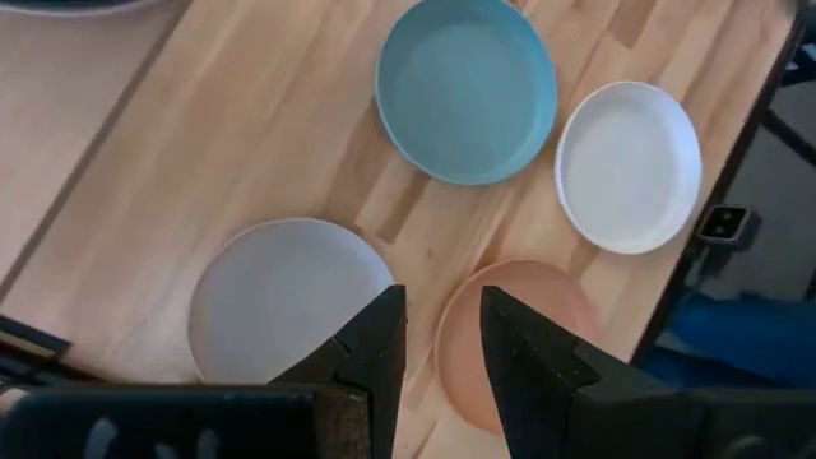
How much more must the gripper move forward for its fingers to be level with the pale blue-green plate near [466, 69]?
In the pointing direction, the distance still to close between the jaws and the pale blue-green plate near [466, 69] is 13.8 inches.
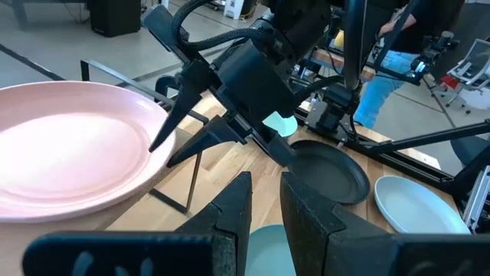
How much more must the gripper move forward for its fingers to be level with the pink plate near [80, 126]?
In the pointing direction, the distance still to close between the jaws and the pink plate near [80, 126] is 6.6 inches.
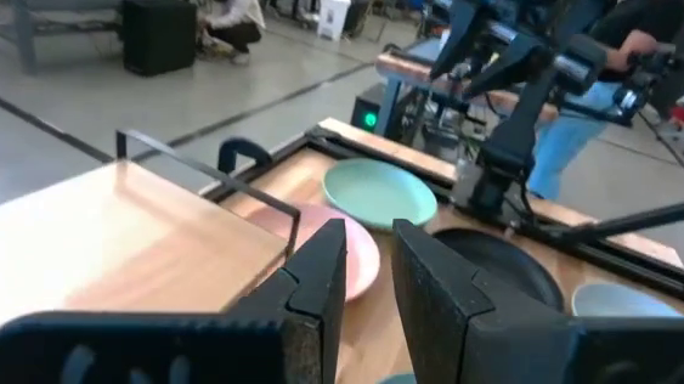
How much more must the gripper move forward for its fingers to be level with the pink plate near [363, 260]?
In the pointing direction, the distance still to close between the jaws and the pink plate near [363, 260] is 14.3 inches.
